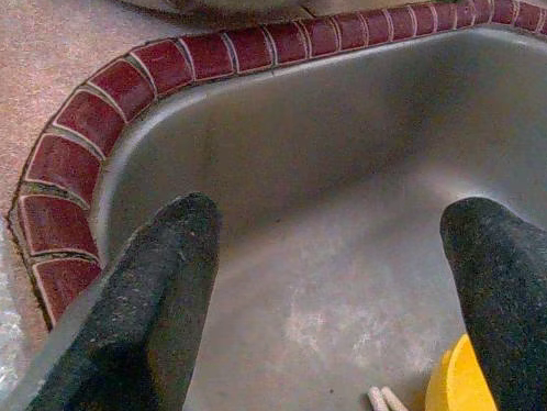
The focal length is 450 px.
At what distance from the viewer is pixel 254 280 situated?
0.281 meters

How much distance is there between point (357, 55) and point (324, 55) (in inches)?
0.88

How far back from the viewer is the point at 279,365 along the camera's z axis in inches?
10.18

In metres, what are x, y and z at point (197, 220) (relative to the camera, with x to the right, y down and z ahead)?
(-0.015, 0.003, 0.089)

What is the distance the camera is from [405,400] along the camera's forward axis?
25.5 cm

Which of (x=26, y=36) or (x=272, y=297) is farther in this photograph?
(x=272, y=297)

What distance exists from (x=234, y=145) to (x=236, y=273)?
101 mm

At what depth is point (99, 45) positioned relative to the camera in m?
0.159

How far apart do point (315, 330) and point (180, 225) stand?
20.9 centimetres

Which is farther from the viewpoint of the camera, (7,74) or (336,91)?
(336,91)

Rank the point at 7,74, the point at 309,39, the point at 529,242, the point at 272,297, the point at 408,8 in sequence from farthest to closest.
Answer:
1. the point at 272,297
2. the point at 408,8
3. the point at 309,39
4. the point at 7,74
5. the point at 529,242

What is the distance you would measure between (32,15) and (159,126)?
6.2 centimetres

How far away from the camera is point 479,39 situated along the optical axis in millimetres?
271

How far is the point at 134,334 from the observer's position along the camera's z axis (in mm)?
60

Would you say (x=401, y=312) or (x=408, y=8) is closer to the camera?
(x=408, y=8)

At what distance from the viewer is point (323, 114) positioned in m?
0.235

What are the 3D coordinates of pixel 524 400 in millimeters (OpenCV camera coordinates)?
(38, 30, 66)

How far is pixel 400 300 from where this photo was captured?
297 millimetres

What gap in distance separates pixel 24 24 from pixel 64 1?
0.022 metres

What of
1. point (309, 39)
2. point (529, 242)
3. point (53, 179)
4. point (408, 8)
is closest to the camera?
point (529, 242)

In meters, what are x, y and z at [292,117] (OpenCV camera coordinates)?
(0.009, -0.045, 0.221)

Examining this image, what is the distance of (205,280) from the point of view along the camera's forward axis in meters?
0.088

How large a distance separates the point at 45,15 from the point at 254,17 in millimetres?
82
